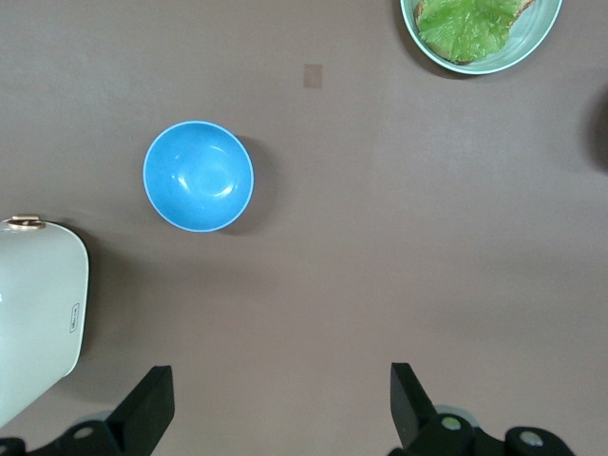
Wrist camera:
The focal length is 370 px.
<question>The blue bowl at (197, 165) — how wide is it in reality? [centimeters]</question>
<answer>13.2 cm</answer>
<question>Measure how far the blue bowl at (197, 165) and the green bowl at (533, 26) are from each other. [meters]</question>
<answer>0.460 m</answer>
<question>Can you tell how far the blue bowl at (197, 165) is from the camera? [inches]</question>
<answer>19.1 in</answer>
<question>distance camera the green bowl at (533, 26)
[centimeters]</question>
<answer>45.5 cm</answer>
